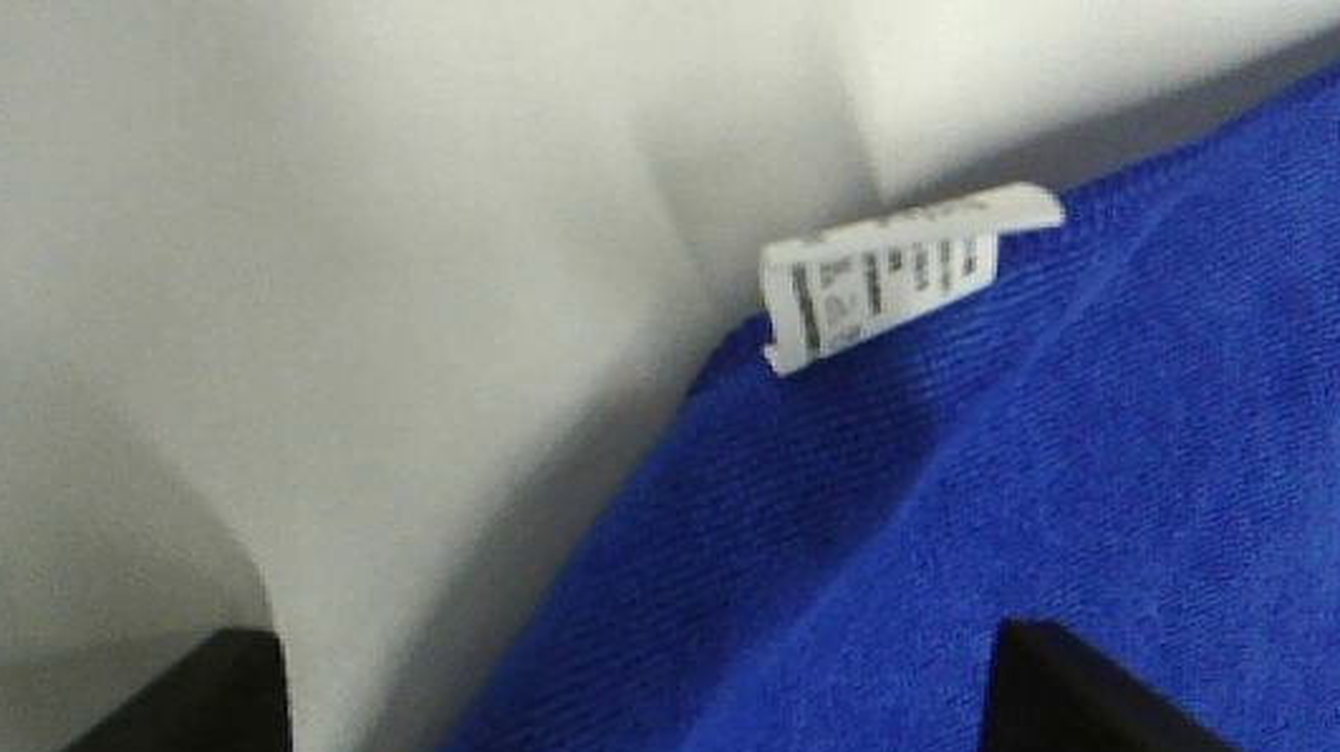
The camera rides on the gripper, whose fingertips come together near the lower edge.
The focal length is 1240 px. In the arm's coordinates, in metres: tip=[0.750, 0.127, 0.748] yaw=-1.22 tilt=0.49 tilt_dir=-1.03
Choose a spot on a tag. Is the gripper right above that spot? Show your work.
Tag: pixel (902, 268)
Where the gripper would land: (607, 693)
Error right in the image ≈ 0.028 m
Error up in the image ≈ 0.042 m
Image right, in the arm's axes = (cos(yaw), sin(yaw)) = (cos(-1.22), sin(-1.22)) = (0.344, -0.939)
Image up, in the arm's axes = (-sin(yaw), cos(yaw)) = (0.939, 0.344)
Move = error right × image right + error up × image up = 0.028 × (0.344, -0.939) + 0.042 × (0.939, 0.344) = (0.049, -0.012) m
Target = tip + move = (0.750, 0.127) + (0.049, -0.012) = (0.799, 0.115) m
Distance to move = √(0.049² + (-0.012)²) = 0.050 m
Lined up (within 0.02 m)? 0.050 ≥ 0.02, so no
